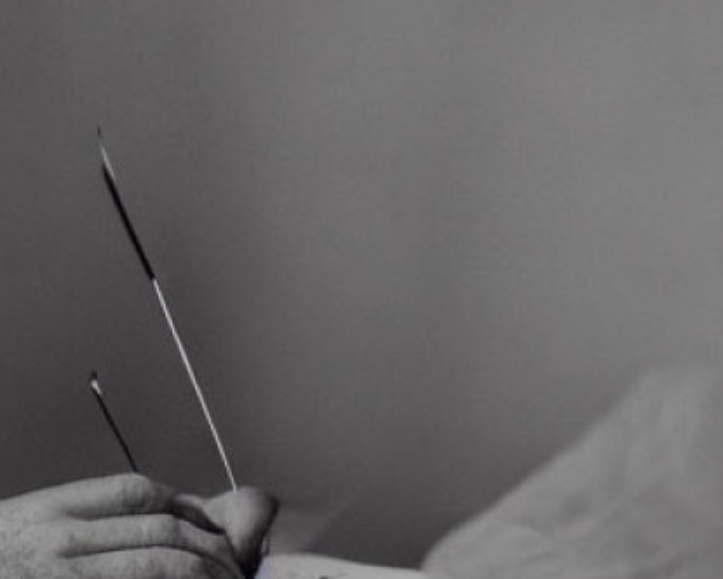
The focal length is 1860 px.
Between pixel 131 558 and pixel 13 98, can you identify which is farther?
pixel 13 98

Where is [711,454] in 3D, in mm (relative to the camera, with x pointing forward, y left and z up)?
(1626, -310, -145)

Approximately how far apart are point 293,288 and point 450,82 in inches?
10.1

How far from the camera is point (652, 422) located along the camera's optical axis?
5.40 ft

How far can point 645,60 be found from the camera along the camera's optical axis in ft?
5.25

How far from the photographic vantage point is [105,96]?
184 centimetres

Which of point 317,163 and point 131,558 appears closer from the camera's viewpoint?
point 131,558

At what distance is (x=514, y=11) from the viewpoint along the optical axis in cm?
164

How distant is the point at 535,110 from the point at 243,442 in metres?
0.45

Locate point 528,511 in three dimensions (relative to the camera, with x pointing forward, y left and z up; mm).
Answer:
(1690, -153, -204)

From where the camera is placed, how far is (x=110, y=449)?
189cm

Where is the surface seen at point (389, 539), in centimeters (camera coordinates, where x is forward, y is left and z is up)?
(176, -3, -24)

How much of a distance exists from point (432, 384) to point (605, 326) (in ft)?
0.59

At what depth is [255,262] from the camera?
1.80 metres

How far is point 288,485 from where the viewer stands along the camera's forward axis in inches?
70.9

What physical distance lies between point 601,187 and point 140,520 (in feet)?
2.39

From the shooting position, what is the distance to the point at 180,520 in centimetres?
105

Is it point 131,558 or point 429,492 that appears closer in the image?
point 131,558

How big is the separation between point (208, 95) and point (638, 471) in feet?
1.79

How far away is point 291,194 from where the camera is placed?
1.77 metres

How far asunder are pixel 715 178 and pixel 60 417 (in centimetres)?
72
